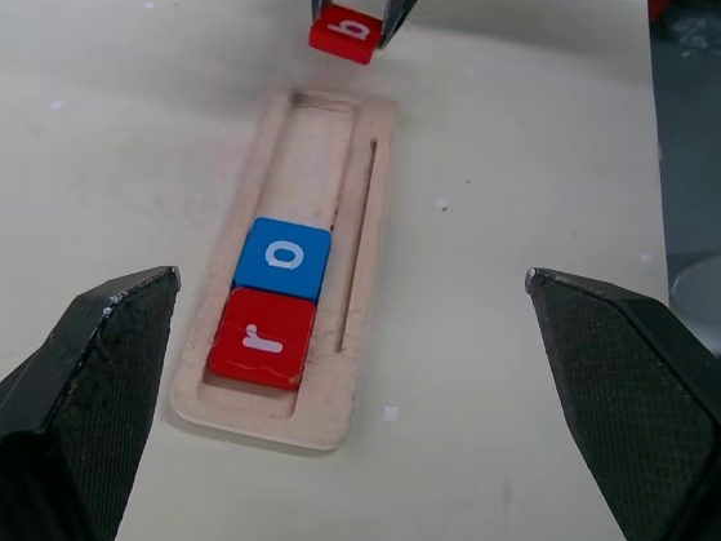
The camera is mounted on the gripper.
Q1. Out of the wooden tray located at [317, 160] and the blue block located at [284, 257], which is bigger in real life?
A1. wooden tray

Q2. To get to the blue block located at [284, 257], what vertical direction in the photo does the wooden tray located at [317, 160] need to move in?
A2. down

